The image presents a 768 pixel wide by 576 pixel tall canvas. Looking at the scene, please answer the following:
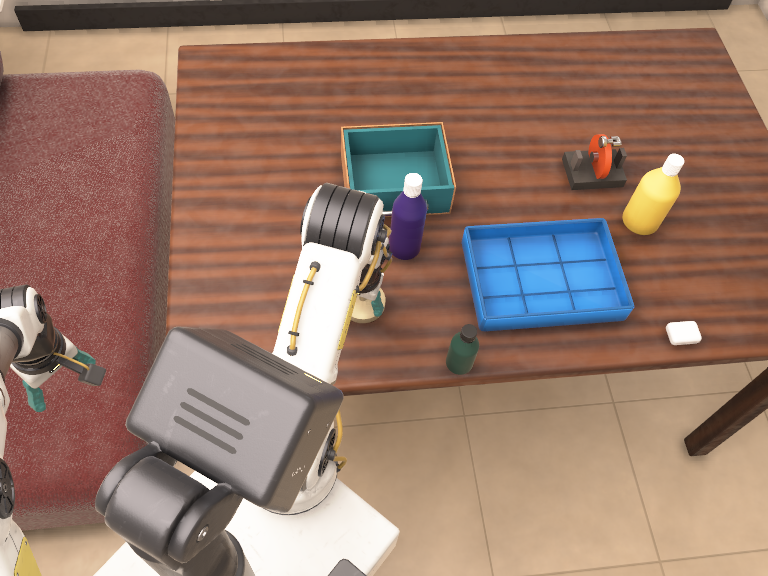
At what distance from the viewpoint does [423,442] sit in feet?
6.818

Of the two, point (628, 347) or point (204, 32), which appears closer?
point (628, 347)

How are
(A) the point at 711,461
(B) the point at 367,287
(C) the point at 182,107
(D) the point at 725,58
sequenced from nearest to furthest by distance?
(B) the point at 367,287, (C) the point at 182,107, (D) the point at 725,58, (A) the point at 711,461

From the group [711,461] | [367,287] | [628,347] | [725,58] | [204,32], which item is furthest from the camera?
[204,32]

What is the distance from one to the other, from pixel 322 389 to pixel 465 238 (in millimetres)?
1115

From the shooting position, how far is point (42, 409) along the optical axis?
102.8 cm

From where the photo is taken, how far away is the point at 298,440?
1.219 feet

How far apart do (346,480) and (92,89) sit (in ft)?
4.779

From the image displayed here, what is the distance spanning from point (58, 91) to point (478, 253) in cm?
156.2

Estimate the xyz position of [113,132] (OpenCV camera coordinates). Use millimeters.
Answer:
(-827, -475, 2245)

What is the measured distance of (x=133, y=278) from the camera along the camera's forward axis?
1.991m

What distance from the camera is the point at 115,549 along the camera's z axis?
1.885m

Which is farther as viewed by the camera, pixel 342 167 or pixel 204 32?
pixel 204 32

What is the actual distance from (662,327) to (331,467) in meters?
0.824

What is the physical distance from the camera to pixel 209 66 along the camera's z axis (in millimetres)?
1767

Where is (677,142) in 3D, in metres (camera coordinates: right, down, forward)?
(0.687, -0.341, 1.720)

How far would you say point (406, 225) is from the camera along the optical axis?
140.1 cm

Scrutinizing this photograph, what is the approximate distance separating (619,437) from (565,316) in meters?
0.868

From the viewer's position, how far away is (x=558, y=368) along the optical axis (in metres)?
1.399

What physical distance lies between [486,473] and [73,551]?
1102 millimetres

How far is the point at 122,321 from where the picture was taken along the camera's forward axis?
1.916 metres

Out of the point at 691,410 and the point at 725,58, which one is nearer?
the point at 725,58

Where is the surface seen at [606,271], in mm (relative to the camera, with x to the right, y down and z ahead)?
(459, -34, 1515)
